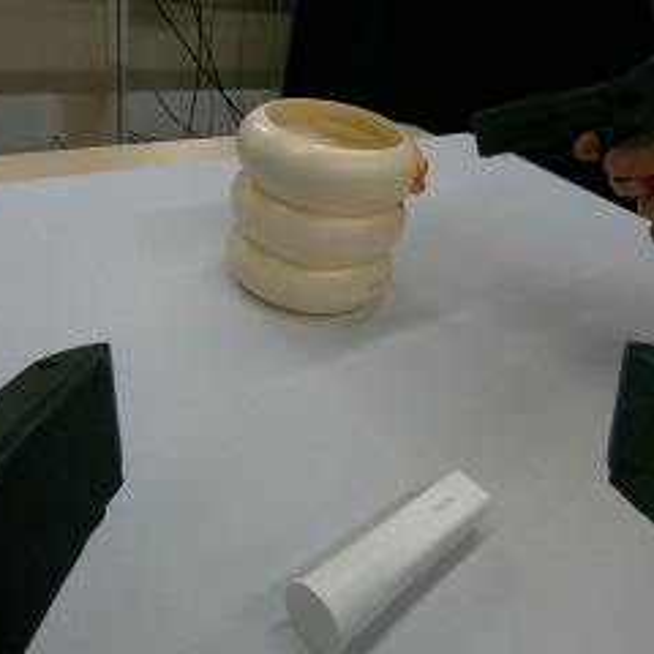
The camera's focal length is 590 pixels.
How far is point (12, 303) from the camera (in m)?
0.306
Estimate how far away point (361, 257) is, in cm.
32.1
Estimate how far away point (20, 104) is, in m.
1.814
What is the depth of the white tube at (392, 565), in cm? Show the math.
Real size: about 2.3 cm
Endpoints: (363, 534), (409, 584)
Size in pixels = sqrt((409 - 363)^2 + (584 - 534)^2) = 68 px
Depth = focal length * real size / size in pixels = 590 * 2.3 / 68 = 20.0 cm
